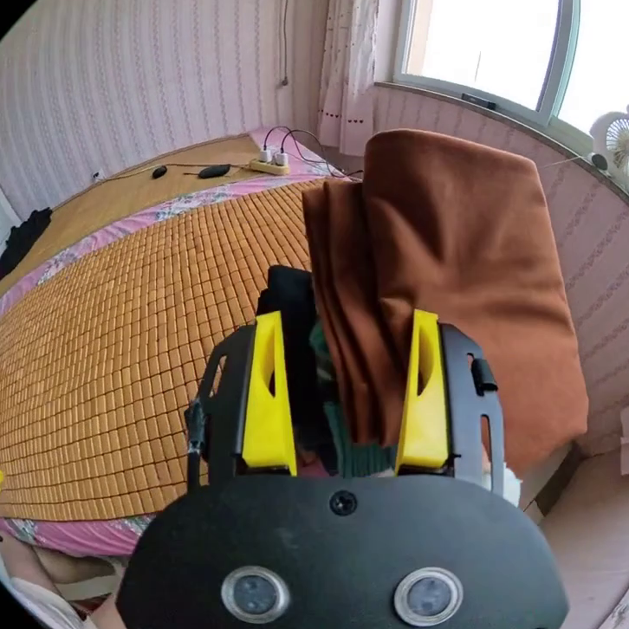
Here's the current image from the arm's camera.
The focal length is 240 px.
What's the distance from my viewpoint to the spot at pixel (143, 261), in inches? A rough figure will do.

It's 25 inches away.

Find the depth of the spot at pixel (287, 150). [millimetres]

About 1155 millimetres from the camera.

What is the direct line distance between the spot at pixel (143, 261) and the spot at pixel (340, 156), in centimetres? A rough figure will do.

Estimated: 165 centimetres.

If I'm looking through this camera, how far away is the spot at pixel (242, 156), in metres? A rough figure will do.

I'd estimate 1.15 metres.

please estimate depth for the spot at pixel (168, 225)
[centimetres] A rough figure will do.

Somewhere near 75 centimetres.

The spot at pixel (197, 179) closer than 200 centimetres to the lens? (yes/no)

yes

